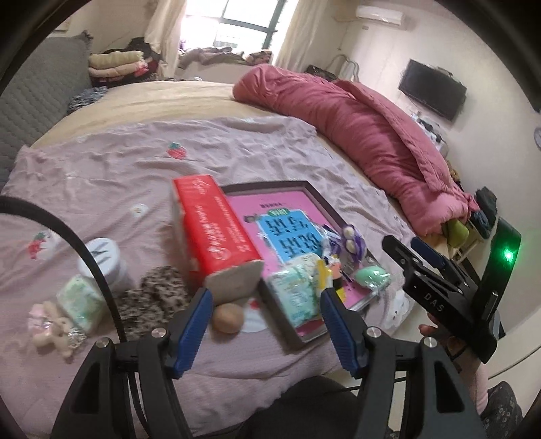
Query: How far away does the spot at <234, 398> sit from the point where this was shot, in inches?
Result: Around 8 inches
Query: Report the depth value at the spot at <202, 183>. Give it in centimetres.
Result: Around 29 centimetres
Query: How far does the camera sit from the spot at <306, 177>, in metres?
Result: Around 0.54 metres
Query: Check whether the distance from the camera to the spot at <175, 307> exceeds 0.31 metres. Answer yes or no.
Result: No
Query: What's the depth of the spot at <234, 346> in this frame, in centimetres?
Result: Around 23 centimetres
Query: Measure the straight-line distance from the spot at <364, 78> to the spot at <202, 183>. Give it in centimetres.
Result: Around 316 centimetres
